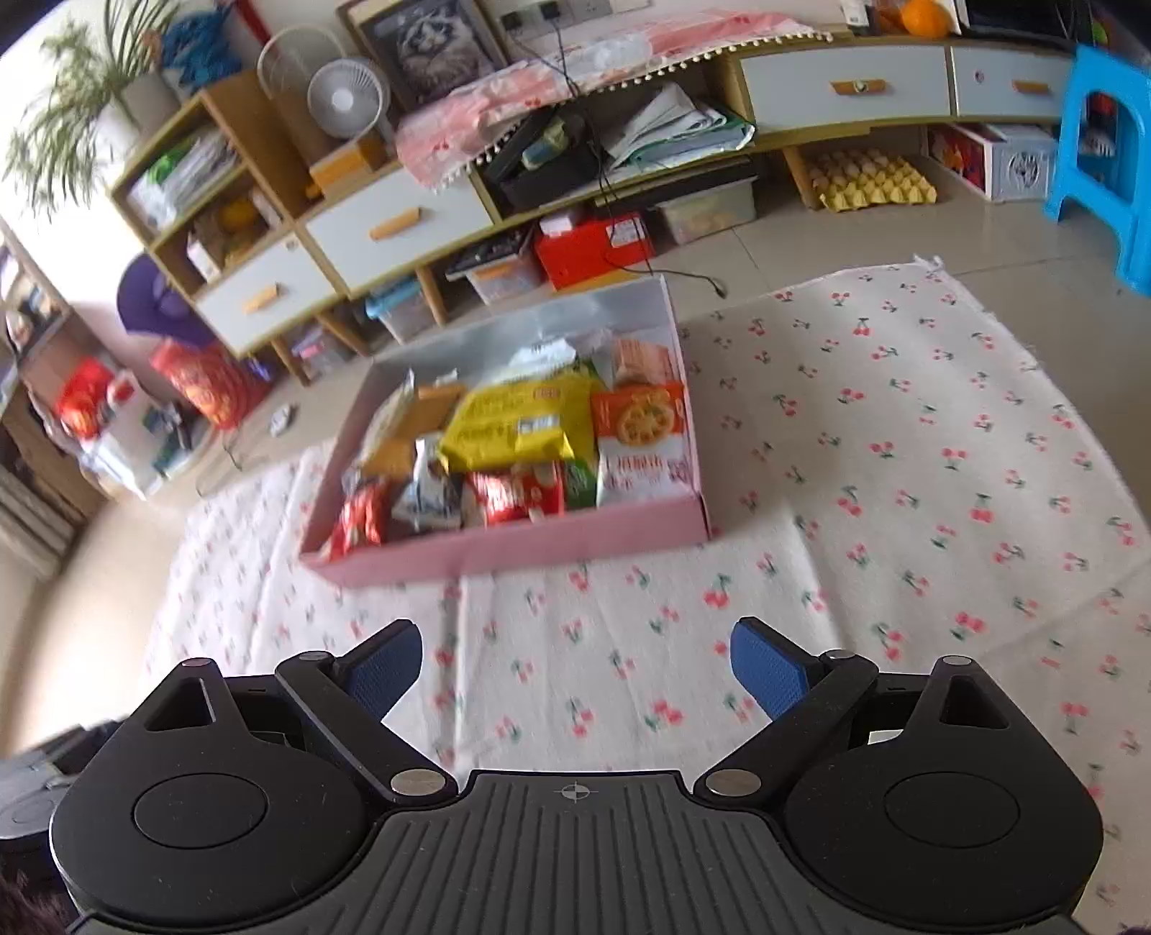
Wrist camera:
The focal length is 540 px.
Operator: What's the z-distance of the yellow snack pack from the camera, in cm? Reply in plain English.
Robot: The z-distance from the camera to the yellow snack pack is 27.2 cm.
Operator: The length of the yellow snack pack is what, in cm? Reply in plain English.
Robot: The span of the yellow snack pack along its longest direction is 8.0 cm.
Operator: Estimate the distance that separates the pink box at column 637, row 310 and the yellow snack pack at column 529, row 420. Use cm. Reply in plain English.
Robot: The 3D distance between the pink box at column 637, row 310 and the yellow snack pack at column 529, row 420 comes to 15.8 cm.
